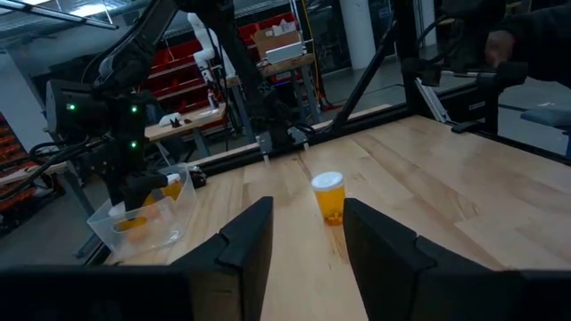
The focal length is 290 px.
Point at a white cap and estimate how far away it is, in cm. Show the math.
Location: (327, 181)
Opposite edges: (312, 186), (341, 176)
Size in pixels = sqrt((341 - 312)**2 + (186 - 176)**2) = 31 px
Physical size ~ 4.3 cm
Depth = focal length * physical size / size in pixels = 290 * 4.3 / 31 = 40.2 cm
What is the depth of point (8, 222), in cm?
370.8
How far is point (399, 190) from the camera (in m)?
0.460
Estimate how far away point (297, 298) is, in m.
0.315
